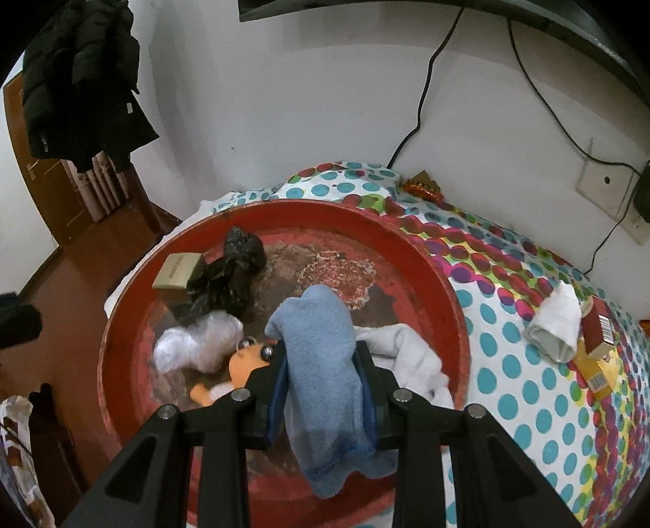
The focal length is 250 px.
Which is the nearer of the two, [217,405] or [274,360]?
[217,405]

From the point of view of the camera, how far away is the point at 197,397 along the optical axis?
137 mm

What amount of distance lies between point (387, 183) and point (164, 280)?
31.6cm

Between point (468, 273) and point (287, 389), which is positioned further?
point (468, 273)

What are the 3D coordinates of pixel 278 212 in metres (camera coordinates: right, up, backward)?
(-0.051, 0.083, -0.294)

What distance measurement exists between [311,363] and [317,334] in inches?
0.49

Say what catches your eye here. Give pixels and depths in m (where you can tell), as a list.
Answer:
- dark coat (81,81)
- round red tray (447,293): 0.188 m
- rolled white sock (557,325)
- blue sock (320,358): 0.095 m
- white cloth (410,358): 0.115 m
- red carton (601,329)

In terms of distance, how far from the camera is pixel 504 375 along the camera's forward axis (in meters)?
0.169

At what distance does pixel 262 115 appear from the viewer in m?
0.452

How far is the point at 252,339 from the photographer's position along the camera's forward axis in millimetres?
180

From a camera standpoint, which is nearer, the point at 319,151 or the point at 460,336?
the point at 460,336

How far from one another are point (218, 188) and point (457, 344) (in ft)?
2.769

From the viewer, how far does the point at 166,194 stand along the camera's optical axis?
1178 mm

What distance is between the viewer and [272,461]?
142 millimetres

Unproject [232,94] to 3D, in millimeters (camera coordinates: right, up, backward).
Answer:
(-212, 448, -448)

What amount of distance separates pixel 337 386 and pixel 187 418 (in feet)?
0.183

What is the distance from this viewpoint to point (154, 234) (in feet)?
3.064

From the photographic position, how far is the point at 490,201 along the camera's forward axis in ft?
0.984
